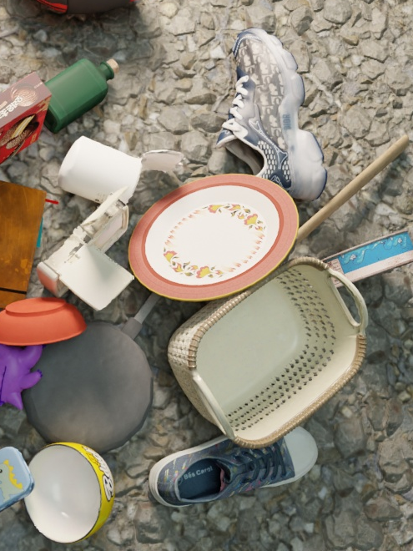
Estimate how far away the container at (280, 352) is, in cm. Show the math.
Edge pixels: (195, 409), (353, 283)
Real size across the line of sight ≈ 26.1 cm
Apparent size = √((353 − 195)² + (409 − 283)²) = 202 px
Focal length ≈ 770 px
Depth = focal length × real size / apparent size = 770 × 26.1 / 202 = 99.5 cm
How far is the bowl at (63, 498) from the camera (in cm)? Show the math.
Edge pixels: (69, 442), (69, 543)
Real size across the line of sight ≈ 12.4 cm
Apparent size = 543 − 442 = 101 px
Depth = focal length × real size / apparent size = 770 × 12.4 / 101 = 94.5 cm
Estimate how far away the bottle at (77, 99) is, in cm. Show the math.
Edge pixels: (45, 118), (118, 66)
Real size across the line of sight ≈ 12.6 cm
Apparent size = √((118 − 45)² + (118 − 66)²) = 90 px
Depth = focal length × real size / apparent size = 770 × 12.6 / 90 = 107.8 cm
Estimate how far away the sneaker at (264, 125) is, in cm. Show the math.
Edge pixels: (251, 28), (298, 200)
Real size across the line of sight ≈ 25.9 cm
Apparent size = √((298 − 251)² + (200 − 28)²) = 178 px
Depth = focal length × real size / apparent size = 770 × 25.9 / 178 = 112.0 cm
